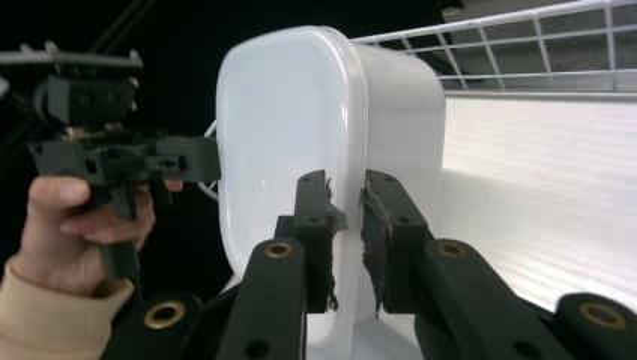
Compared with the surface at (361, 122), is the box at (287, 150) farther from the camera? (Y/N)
Y
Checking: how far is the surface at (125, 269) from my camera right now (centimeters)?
24.8 cm
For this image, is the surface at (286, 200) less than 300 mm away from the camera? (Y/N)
Y
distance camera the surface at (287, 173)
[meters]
0.149 m
